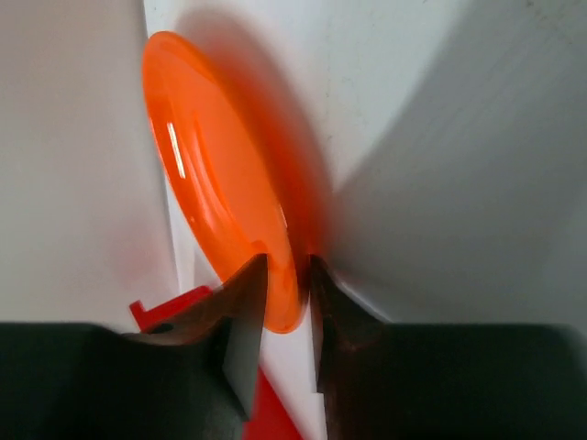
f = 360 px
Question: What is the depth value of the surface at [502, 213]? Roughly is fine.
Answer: roughly 74 millimetres

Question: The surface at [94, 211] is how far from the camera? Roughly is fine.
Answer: roughly 315 millimetres

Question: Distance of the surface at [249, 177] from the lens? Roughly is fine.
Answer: roughly 158 millimetres

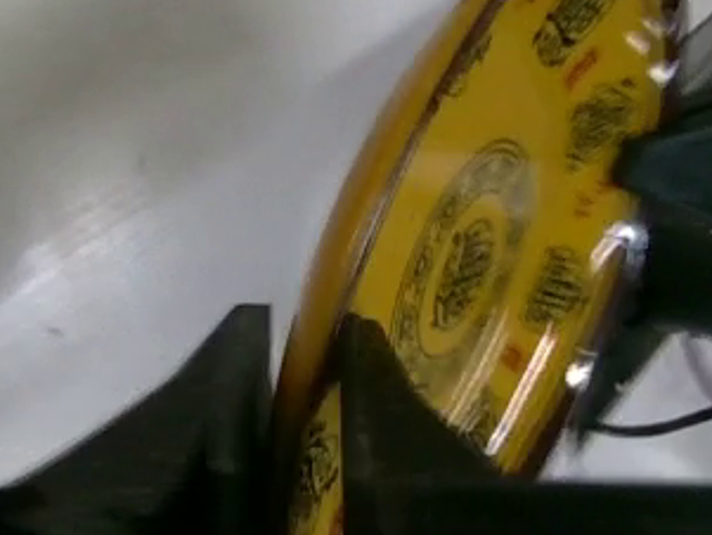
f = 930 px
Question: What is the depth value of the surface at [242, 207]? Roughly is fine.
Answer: roughly 326 millimetres

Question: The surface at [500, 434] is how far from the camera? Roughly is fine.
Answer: roughly 230 millimetres

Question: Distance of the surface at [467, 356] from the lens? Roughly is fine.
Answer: roughly 207 millimetres

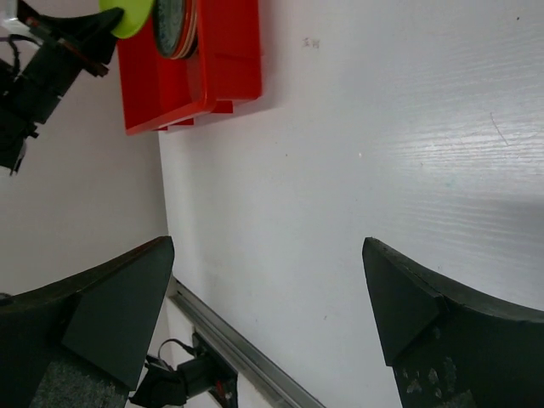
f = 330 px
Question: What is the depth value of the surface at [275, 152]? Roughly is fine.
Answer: roughly 386 millimetres

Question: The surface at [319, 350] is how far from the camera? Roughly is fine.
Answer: roughly 364 millimetres

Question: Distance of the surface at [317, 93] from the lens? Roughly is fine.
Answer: roughly 318 millimetres

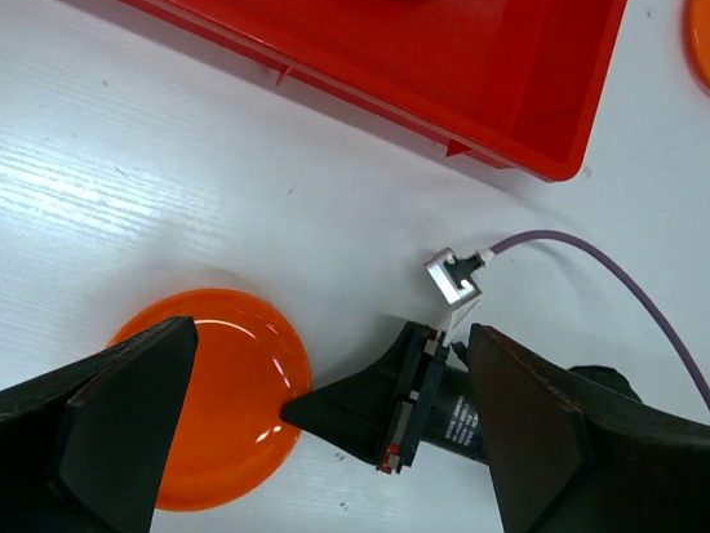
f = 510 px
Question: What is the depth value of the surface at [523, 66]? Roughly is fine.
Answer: roughly 437 millimetres

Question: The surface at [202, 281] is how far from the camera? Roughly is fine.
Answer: roughly 356 millimetres

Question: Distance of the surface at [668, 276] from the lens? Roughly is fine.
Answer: roughly 517 millimetres

